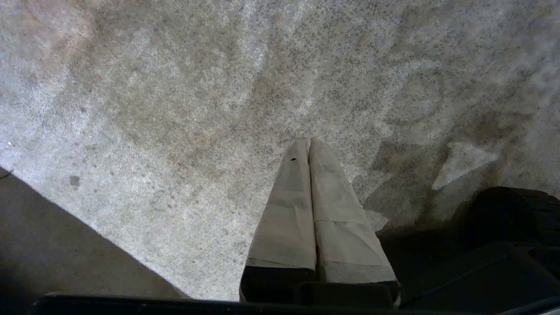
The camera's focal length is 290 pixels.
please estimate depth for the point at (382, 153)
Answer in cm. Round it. 44 centimeters.
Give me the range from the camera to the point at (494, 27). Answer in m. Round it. 0.36 meters.
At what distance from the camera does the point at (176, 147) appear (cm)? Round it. 45 centimeters.
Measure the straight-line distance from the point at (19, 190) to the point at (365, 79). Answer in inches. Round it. 24 inches.
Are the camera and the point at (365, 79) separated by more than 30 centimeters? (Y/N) Y.
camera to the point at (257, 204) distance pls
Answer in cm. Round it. 49 centimeters.
